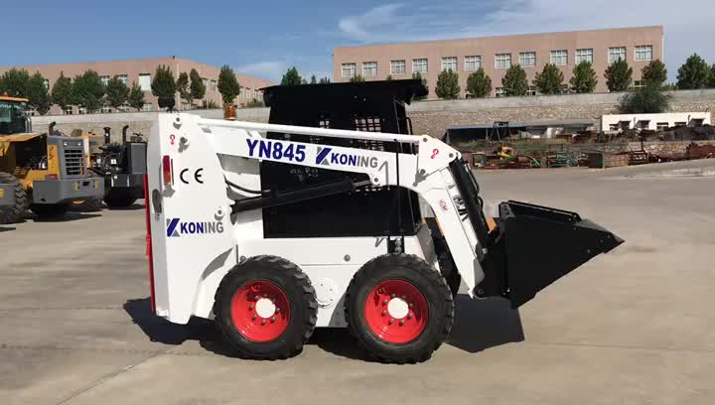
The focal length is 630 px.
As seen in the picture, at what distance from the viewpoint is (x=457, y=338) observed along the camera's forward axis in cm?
572

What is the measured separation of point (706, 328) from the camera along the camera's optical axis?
5.84m

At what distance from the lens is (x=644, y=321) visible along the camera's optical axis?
615 cm

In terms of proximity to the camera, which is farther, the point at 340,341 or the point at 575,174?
the point at 575,174

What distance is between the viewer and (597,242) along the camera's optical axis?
191 inches

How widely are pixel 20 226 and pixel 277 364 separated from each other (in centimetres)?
1304

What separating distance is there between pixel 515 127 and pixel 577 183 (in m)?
39.4

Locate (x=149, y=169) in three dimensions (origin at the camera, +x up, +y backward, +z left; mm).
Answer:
(284, -5355, 1779)

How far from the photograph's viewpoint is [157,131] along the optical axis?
5.16m

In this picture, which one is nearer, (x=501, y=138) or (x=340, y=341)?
(x=340, y=341)

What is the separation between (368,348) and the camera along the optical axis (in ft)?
16.3

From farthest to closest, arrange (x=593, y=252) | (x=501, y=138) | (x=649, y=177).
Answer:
1. (x=501, y=138)
2. (x=649, y=177)
3. (x=593, y=252)

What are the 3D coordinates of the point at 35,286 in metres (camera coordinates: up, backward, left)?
(-1.14, -8.48, 4.36)

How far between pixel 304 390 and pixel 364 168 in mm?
1801

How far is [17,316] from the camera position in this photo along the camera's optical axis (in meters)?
6.89

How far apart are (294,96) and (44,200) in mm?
12478

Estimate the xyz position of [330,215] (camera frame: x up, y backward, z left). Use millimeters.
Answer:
(-115, -5352, 233)

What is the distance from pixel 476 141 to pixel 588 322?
53.2 metres

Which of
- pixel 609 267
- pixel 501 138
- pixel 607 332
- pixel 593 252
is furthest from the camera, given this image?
pixel 501 138

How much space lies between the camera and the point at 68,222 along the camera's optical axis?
1616 centimetres

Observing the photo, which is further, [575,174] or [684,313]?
[575,174]

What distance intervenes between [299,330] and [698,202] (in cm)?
1523

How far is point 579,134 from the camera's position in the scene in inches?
2067
